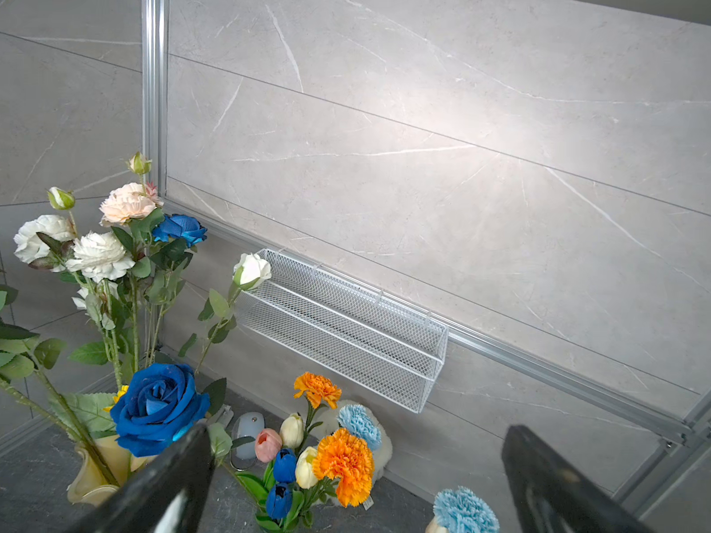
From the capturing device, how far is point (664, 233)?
43.6 centimetres

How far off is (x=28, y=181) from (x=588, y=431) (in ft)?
3.709

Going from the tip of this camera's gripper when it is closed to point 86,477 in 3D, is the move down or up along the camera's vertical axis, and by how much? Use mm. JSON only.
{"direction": "down", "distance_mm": 211}

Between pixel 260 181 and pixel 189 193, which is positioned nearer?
pixel 260 181

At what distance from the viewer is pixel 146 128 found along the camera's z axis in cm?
70.1

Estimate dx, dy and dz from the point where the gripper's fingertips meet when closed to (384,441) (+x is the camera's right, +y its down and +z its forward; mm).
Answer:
(55, 275, 497)

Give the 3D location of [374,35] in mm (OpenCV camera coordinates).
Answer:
(33, -364, 504)

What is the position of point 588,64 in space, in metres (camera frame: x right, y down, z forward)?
(0.332, -0.268, 0.415)

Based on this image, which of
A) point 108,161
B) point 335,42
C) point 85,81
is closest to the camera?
point 335,42

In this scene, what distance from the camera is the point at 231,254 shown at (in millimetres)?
756

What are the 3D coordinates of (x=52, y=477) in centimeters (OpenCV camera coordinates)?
(-57.2, 37.4, 57.9)

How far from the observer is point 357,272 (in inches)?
25.40

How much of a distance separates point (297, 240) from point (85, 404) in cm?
42.6

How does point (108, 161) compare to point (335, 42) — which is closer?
point (335, 42)

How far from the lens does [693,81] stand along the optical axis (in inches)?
15.04

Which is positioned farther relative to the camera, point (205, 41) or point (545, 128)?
point (205, 41)

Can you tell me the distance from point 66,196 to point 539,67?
71.2 centimetres

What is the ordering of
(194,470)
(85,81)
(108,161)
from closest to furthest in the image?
1. (194,470)
2. (85,81)
3. (108,161)

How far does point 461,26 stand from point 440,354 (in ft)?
1.633

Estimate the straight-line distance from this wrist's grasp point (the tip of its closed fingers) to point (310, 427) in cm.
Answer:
41.6

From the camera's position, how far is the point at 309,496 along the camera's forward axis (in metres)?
0.385

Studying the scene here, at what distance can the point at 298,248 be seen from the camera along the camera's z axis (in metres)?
0.683

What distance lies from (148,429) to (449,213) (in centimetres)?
49.5

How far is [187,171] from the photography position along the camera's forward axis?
73.5 centimetres

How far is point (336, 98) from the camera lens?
1.823ft

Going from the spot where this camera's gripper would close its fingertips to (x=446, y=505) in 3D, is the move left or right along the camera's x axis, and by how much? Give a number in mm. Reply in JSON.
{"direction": "right", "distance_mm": 103}

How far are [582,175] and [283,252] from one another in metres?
0.573
